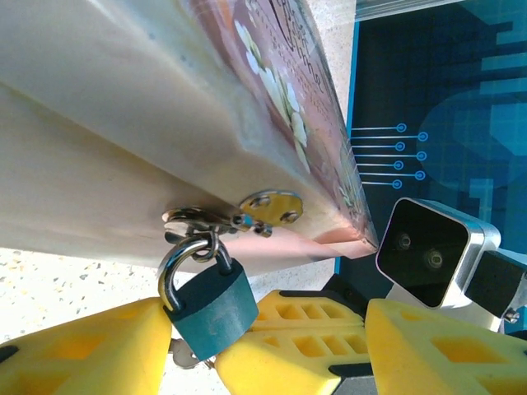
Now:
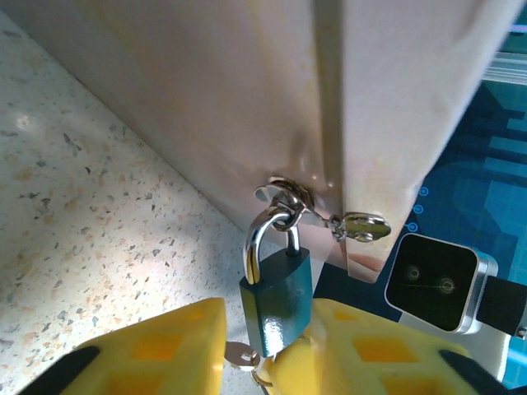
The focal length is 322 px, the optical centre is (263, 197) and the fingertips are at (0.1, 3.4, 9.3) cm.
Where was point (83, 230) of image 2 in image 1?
[1, 280]
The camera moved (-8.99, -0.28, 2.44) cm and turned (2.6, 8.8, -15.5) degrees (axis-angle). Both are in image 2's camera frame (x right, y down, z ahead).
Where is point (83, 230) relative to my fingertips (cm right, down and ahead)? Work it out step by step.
In image 1: (1, 280)
Lens distortion: small
With the camera's turn undone = (1, 280) rotated by (-2.6, -8.8, 15.5) degrees = (-115, 217)
Shift in x = -115 − 83 = -198 px
Pixels from centre = -115 − 263 = -378 px
Depth = (focal length × move right − pixels from centre × move ahead) / shift = (322 × (-8.99) − (-378) × 2.44) / (-198) = (-2894.78 − (-922.32)) / (-198) = -1972.46 / (-198) = 10.0 cm
Right of the camera = (x − centre x) × depth / focal length = (83 − 263) × 10.0 / 322 = -5.6 cm
Down from the camera = (y − centre y) × depth / focal length = (230 − 197) × 10.0 / 322 = 1.0 cm
From the fingertips = (right, down, depth) − fingertips = (-5.6, 1.0, 10.0) − (0.1, 3.4, 9.3) = (-5.7, -2.4, 0.7) cm
Between the fingers? no
